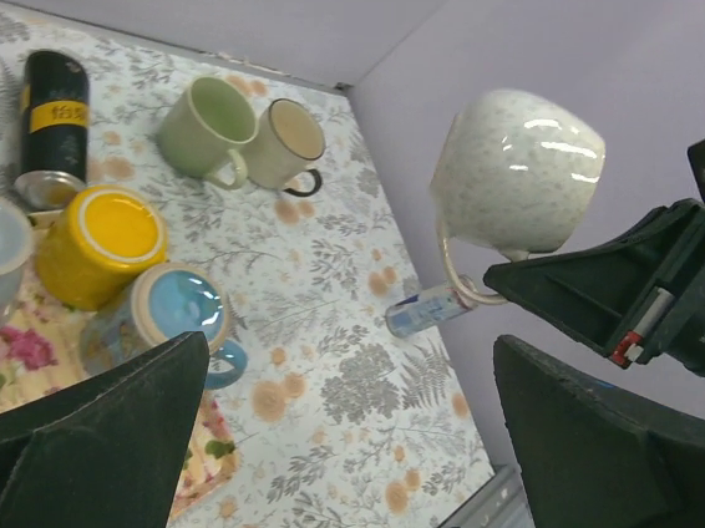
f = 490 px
Is the floral tray at <24, 363> located right or left of the gripper in the camera view?
left
To reach the floral tray at <24, 363>, which way would the speckled white mug at <520, 166> need to slide across the image, right or left?
left
Which direction on screen, down or up, brings the speckled white mug at <520, 166> to the floral tray at <24, 363>?
down
If the speckled white mug at <520, 166> were picked up and set down at the yellow mug at <107, 237>, which way would it have moved across the image: left or right?
left
To reach where the speckled white mug at <520, 166> sits, must the yellow mug at <107, 237> move closer to the camera or farther from the camera?
closer
If the speckled white mug at <520, 166> stays put, does the floral tray at <24, 363> need a nudge closer to the camera or farther from the camera to meet it?
closer
Picture-wise, does getting the yellow mug at <107, 237> to the floral tray at <24, 363> require moving it down or up?
down
